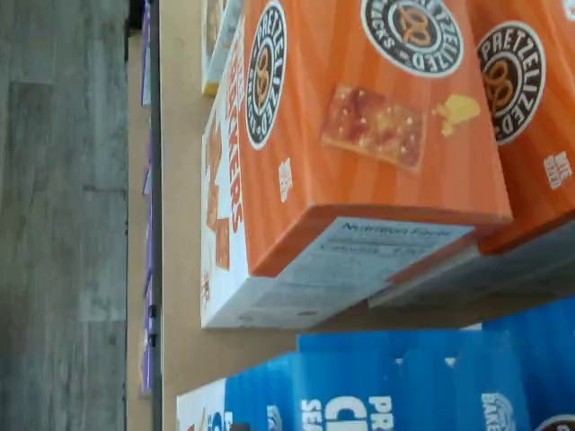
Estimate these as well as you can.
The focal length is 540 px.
Operator: So is pixel <155, 67> further from the camera than 900 mm, would you say? Reply YES or NO.
Robot: NO
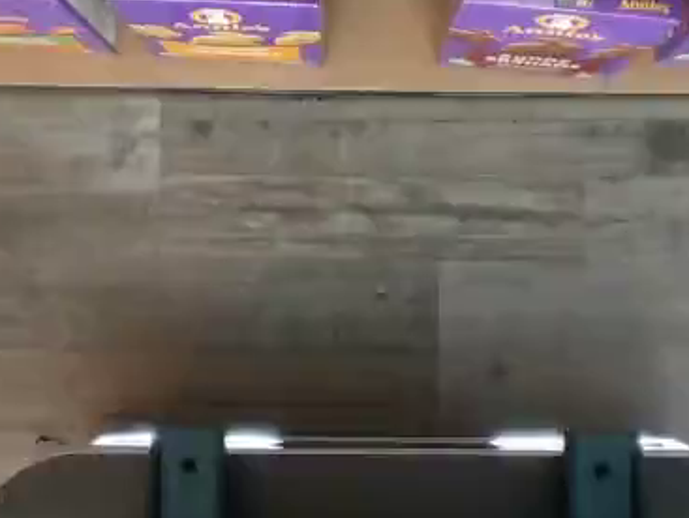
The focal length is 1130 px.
Operator: So is pixel <541, 391> further from the camera than 2300 mm, would you say? Reply YES or NO.
Robot: NO
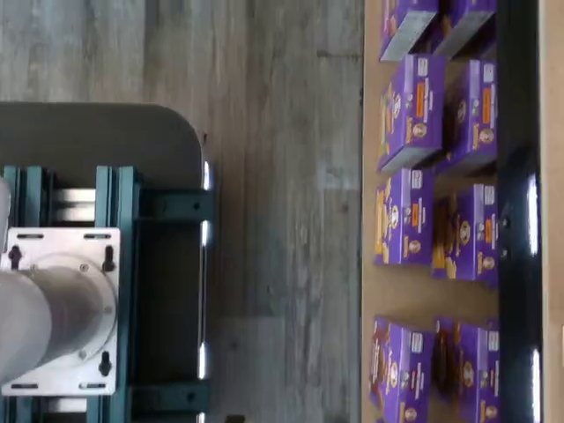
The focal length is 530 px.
Operator: So is pixel <247, 322> further from the camera than 400 mm, would you say? Reply YES or NO.
Robot: YES
